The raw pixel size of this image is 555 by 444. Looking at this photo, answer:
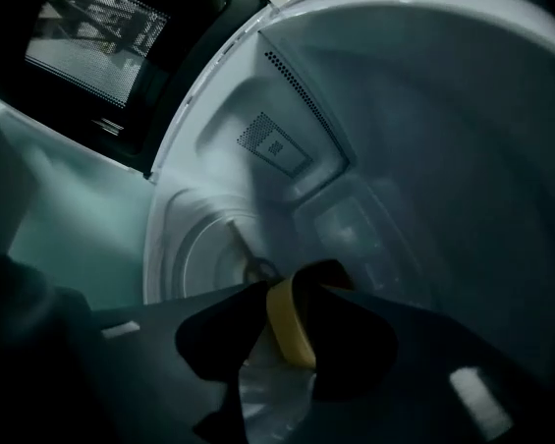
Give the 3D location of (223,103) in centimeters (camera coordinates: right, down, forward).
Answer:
(-5.8, -12.3, 12.5)

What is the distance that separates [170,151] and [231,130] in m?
0.08

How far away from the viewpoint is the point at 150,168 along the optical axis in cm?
16.4

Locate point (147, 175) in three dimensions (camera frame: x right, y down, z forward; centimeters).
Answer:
(-18.2, -6.2, 16.6)

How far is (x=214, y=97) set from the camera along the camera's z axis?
0.381ft

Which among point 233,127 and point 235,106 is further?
point 233,127

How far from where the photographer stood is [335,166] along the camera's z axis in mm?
278

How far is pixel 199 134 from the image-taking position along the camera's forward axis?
145mm

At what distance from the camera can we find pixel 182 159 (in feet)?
0.53

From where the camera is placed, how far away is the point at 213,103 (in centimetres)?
12.1

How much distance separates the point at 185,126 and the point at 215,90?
52 millimetres

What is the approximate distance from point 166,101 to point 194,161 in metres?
0.08

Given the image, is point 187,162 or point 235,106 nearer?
point 235,106

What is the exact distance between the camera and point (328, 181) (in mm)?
302

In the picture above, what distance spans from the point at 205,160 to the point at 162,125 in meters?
0.07

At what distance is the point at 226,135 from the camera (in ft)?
0.55

